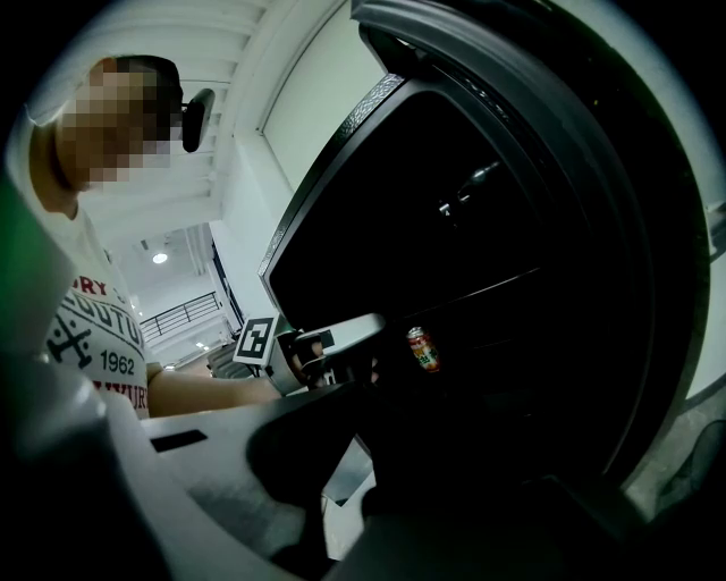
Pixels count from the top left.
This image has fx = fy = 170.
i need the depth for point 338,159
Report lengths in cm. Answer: 11.8 cm
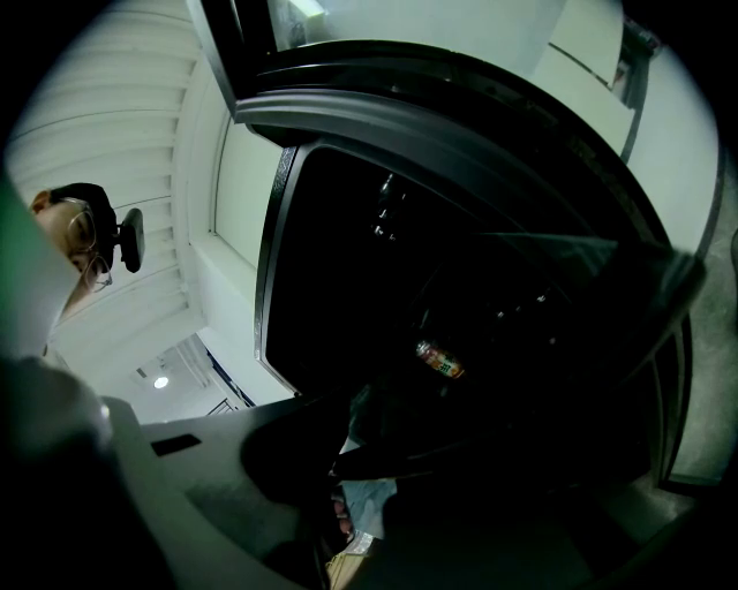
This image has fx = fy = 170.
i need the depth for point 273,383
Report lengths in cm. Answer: 131.2 cm
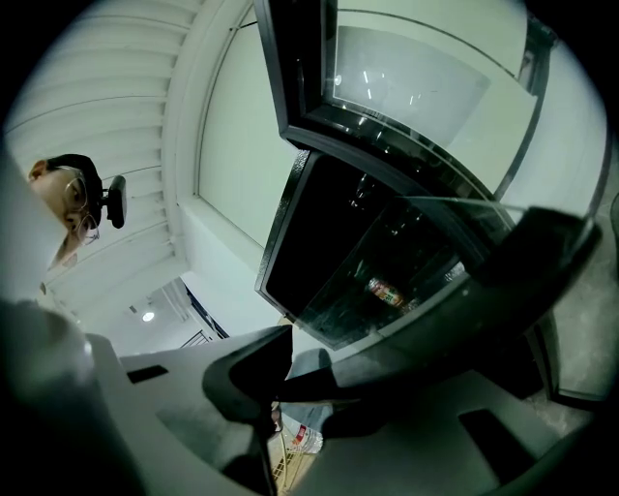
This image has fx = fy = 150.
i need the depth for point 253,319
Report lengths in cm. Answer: 136.1 cm
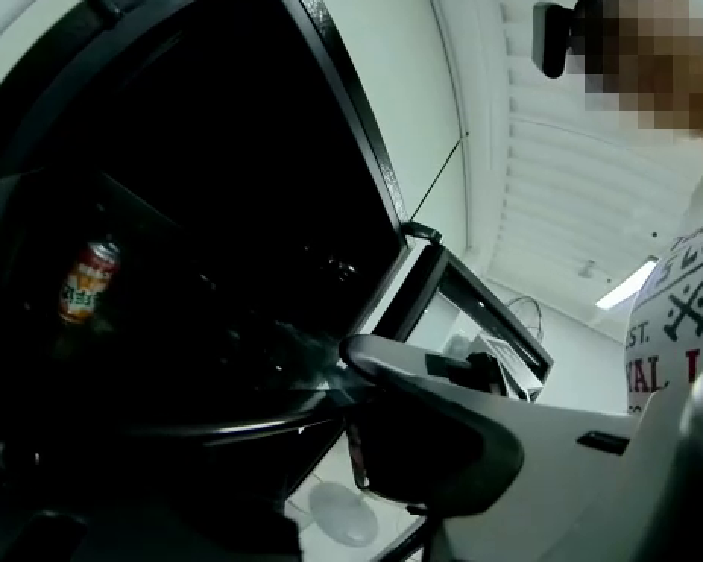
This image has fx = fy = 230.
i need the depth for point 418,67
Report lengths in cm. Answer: 88.6 cm
